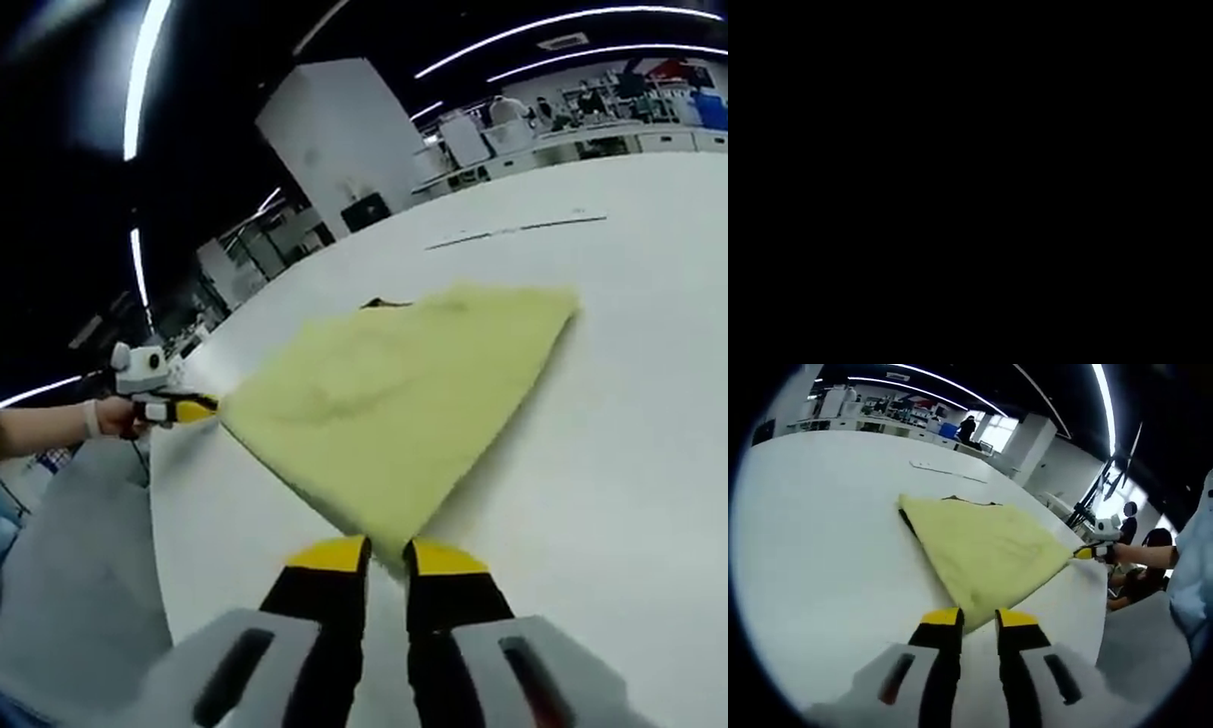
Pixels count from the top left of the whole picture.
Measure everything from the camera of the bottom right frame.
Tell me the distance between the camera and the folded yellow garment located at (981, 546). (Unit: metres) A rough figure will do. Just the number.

0.22

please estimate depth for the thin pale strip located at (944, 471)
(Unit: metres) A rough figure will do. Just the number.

0.46

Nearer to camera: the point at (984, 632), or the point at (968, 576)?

point at (984, 632)

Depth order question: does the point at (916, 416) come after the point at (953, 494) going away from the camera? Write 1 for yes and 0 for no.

1

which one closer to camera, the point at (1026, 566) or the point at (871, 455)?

point at (1026, 566)

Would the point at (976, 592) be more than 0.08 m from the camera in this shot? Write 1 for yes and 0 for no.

1

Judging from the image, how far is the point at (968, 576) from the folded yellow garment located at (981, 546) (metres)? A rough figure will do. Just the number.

0.07

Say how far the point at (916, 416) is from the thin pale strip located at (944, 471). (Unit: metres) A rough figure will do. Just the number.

5.86

